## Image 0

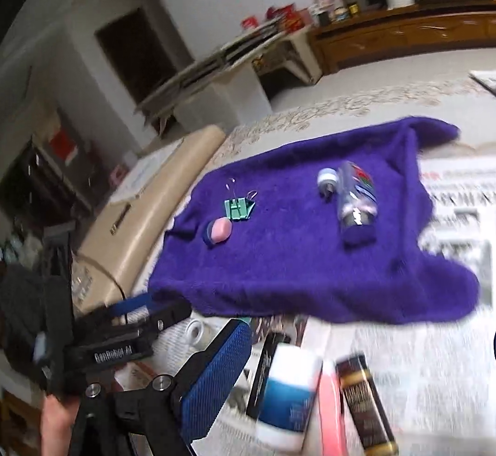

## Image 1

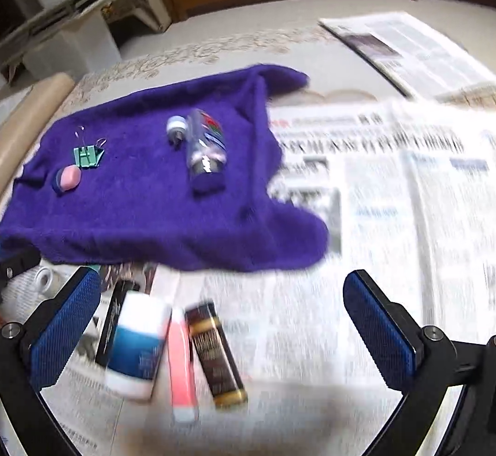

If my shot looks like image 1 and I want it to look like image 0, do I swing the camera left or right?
left
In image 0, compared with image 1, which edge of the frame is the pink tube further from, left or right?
left
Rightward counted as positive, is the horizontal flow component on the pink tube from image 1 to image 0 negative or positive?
positive
